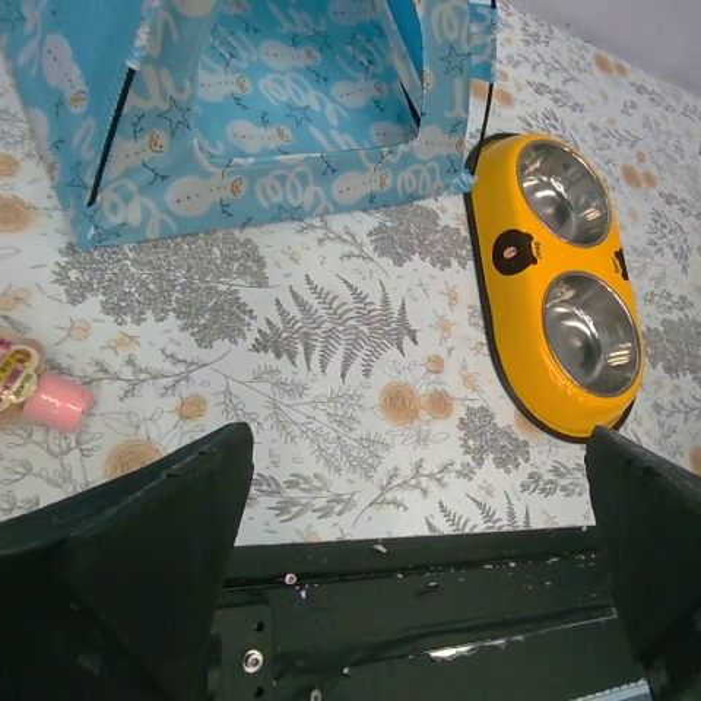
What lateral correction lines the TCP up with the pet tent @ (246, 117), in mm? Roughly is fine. left by 157
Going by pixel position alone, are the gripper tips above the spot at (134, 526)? yes
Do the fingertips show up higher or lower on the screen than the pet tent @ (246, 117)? lower
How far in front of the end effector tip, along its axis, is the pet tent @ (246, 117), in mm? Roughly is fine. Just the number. 403
